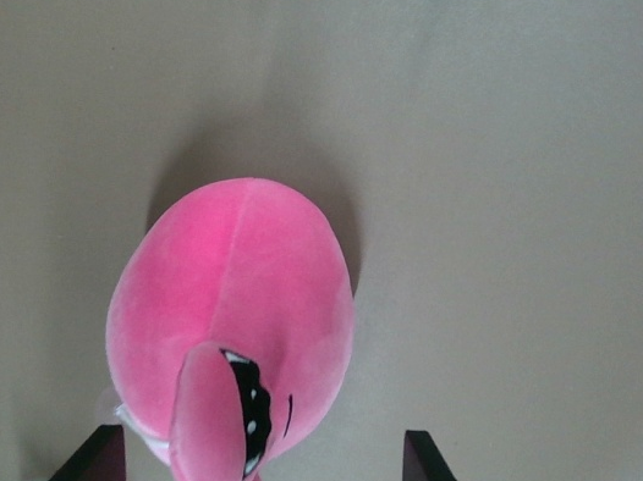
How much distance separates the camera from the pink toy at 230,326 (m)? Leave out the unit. 0.215
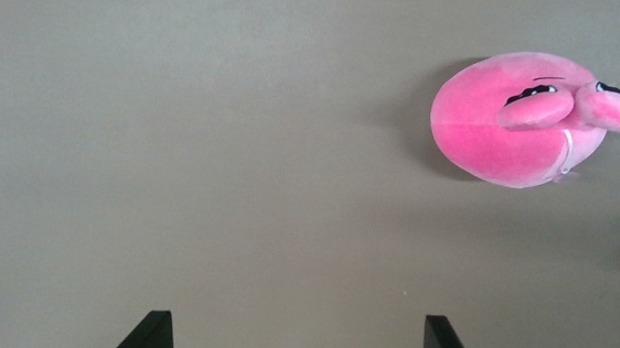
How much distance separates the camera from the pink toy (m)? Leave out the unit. 0.380
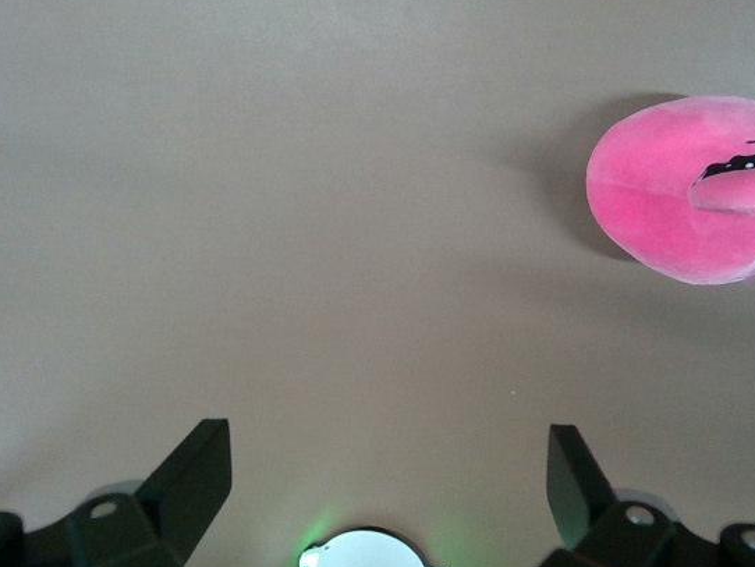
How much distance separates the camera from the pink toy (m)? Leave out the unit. 0.337
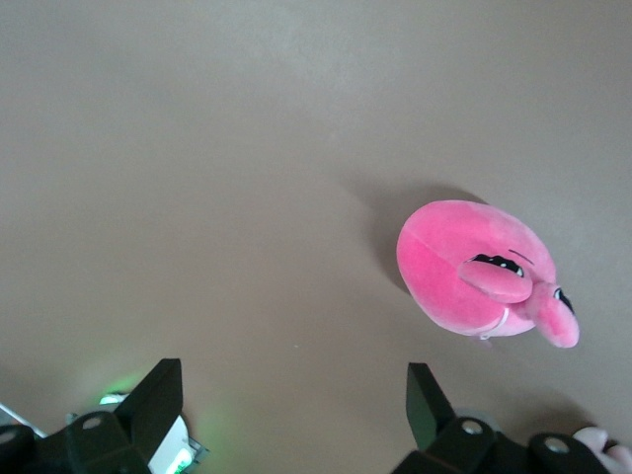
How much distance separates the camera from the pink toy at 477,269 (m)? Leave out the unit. 0.346
